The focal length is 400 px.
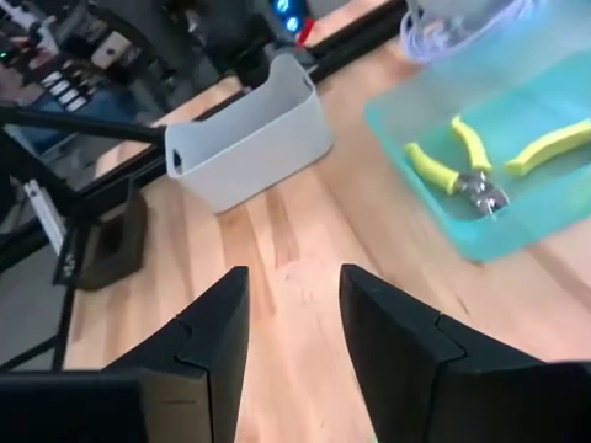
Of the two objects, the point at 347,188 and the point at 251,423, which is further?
the point at 347,188

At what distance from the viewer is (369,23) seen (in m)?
0.602

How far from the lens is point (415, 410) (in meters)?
0.073

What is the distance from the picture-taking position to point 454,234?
0.992 feet

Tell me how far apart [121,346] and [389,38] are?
54.2 centimetres

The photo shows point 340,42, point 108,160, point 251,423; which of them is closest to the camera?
point 251,423

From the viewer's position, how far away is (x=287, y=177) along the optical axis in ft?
1.621

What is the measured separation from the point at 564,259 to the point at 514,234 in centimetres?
4.0

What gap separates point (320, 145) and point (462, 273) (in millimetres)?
219

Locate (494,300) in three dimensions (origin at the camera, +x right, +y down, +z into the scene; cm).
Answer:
(14.6, 5.9, 30.9)

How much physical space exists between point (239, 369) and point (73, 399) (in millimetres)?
55

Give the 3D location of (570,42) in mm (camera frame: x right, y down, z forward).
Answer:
(271, -177, 416)

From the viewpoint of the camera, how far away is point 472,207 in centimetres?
36.0

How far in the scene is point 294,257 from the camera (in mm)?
414

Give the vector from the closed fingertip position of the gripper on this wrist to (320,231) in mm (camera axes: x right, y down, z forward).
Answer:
(23, -7, 311)

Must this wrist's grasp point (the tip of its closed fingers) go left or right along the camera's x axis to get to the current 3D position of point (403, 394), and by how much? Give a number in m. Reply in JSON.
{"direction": "right", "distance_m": 0.019}

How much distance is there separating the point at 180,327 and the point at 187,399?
2.3cm

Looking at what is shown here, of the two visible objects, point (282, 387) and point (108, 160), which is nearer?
point (282, 387)

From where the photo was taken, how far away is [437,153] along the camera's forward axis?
1.365ft

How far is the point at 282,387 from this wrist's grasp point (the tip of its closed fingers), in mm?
254

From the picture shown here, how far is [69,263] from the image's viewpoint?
0.516 meters

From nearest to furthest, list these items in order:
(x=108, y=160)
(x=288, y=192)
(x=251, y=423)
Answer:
(x=251, y=423)
(x=288, y=192)
(x=108, y=160)

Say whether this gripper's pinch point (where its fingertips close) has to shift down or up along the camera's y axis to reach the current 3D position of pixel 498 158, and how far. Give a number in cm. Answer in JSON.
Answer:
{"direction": "up", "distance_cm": 7.6}

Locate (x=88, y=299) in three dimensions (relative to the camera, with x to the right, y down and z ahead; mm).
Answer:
(-276, 104, 513)

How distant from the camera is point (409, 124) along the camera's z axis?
43.4 centimetres

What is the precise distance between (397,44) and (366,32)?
0.174 ft

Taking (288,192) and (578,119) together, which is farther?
(288,192)
